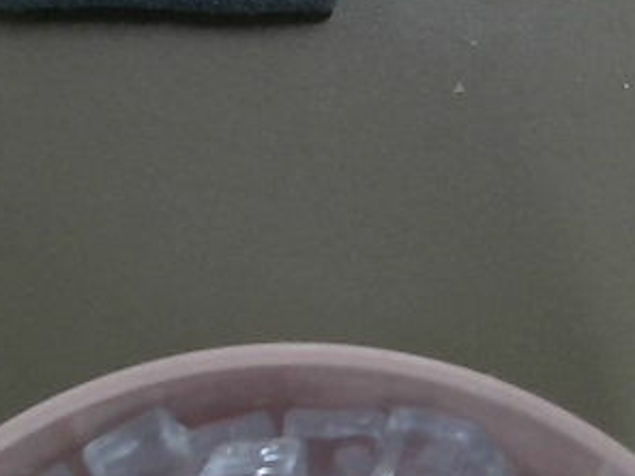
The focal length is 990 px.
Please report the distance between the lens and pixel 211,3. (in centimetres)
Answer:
roughly 26.6 centimetres
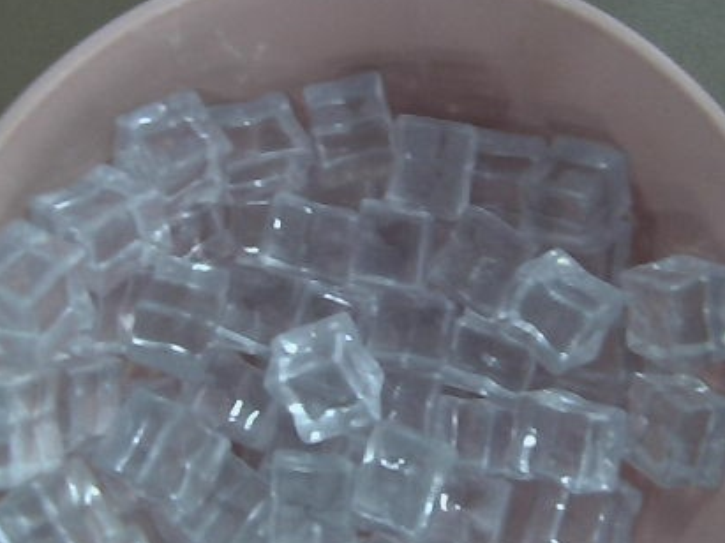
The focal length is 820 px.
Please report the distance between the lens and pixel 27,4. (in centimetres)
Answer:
roughly 26.5 centimetres
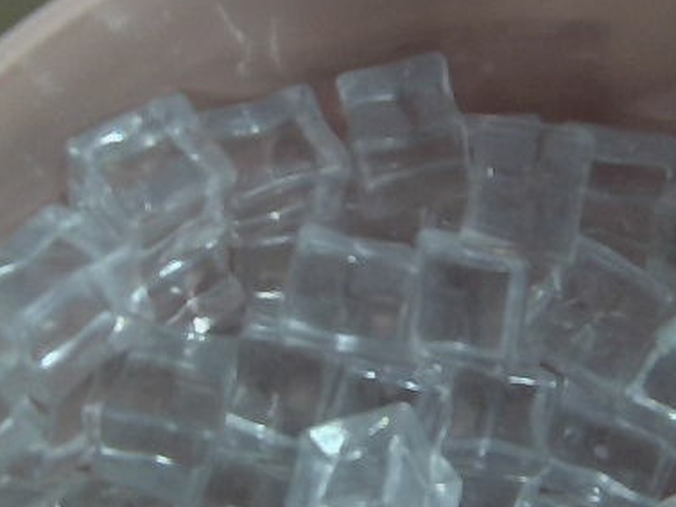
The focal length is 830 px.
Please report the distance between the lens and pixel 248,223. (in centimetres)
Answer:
roughly 15.7 centimetres
